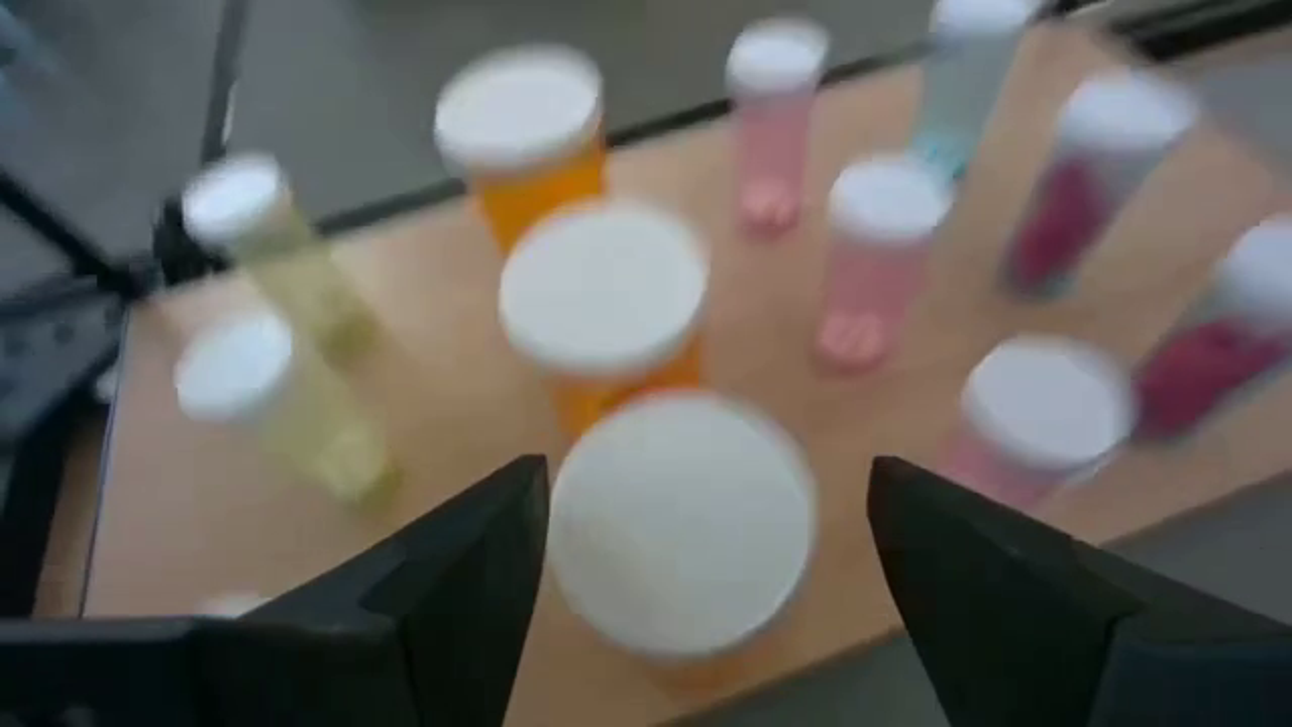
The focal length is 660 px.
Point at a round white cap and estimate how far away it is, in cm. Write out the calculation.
Pixel: (517, 110)
Edge pixels: (437, 108), (600, 108)
Size in the image = 600 - 437 = 163 px
Actual size ~ 4.4 cm
Distance from the camera = focal length * actual size / size in the image = 660 * 4.4 / 163 = 17.8 cm
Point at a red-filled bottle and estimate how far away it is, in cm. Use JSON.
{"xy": [1222, 352], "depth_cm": 14.6}
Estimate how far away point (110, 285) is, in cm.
23.3
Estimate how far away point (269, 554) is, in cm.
18.4
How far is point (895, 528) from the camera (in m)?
0.096
